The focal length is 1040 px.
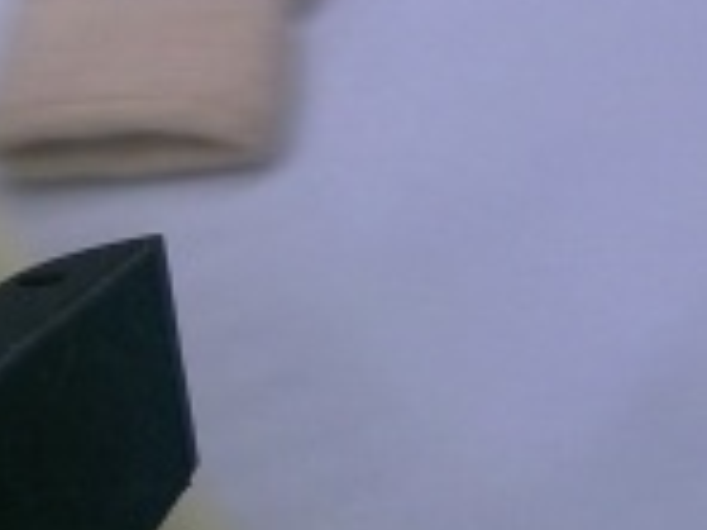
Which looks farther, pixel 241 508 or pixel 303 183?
pixel 303 183

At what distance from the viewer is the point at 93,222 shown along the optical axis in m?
0.27

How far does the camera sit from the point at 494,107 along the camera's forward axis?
27.1cm

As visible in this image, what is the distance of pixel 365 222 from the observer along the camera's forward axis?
25.6 cm

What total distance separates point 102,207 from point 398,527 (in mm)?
115

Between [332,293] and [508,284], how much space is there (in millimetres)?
40

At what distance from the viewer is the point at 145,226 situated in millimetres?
268

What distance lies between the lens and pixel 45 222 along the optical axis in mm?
274

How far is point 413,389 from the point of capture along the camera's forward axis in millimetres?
226

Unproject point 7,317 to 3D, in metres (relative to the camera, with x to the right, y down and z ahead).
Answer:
(-0.025, 0.004, 0.087)

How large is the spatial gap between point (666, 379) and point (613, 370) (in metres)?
0.01

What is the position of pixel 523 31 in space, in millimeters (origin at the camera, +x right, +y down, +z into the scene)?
(47, -65, 286)

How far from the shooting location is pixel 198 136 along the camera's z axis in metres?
0.27

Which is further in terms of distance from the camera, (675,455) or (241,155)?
(241,155)

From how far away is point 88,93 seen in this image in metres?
0.27

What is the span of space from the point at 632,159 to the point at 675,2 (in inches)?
2.40

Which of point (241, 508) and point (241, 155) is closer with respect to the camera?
point (241, 508)

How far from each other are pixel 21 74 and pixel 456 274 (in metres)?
0.12

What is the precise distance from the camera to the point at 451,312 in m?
0.24

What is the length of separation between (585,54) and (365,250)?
0.08m

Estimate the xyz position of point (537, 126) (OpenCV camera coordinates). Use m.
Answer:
(0.047, -0.035, 0.264)
